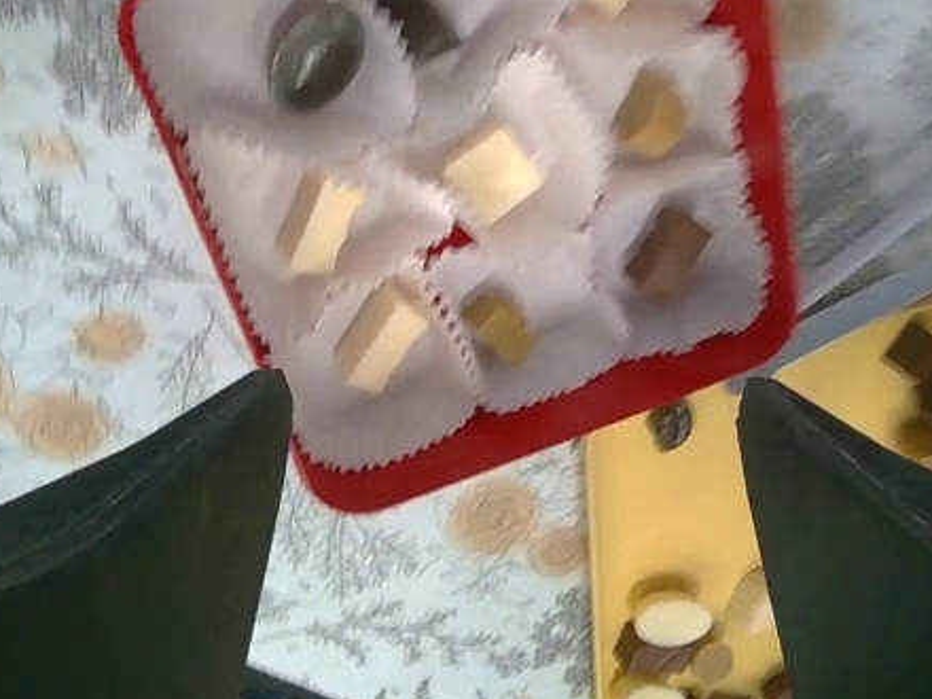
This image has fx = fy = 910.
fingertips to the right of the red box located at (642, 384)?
No
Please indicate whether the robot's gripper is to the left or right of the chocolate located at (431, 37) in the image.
Right
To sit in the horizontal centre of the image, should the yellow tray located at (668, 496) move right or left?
Left
